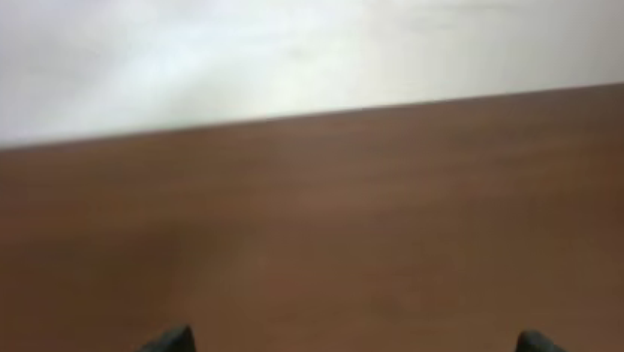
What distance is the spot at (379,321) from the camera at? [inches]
~18.0in.

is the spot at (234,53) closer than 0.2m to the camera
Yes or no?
No.

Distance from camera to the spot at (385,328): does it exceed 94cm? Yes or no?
No.

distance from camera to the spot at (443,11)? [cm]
~50.2cm.

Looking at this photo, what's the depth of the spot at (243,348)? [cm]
~46.9cm.

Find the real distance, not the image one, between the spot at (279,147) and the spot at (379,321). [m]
~0.254m.

